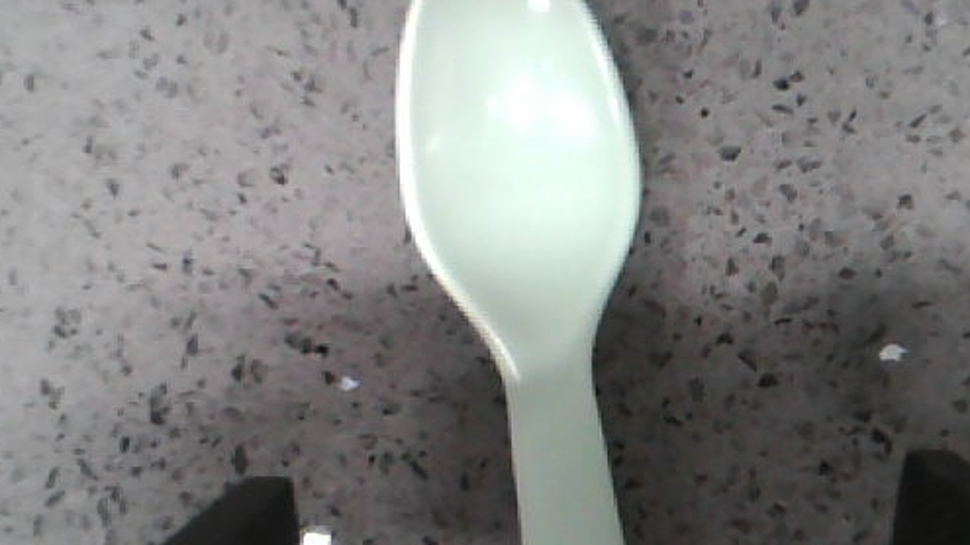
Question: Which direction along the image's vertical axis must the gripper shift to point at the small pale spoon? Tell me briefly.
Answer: I'd say up.

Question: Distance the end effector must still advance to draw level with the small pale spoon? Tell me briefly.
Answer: The small pale spoon: 1.3 inches.

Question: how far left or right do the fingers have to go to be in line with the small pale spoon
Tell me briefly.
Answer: Around 0.4 inches left.

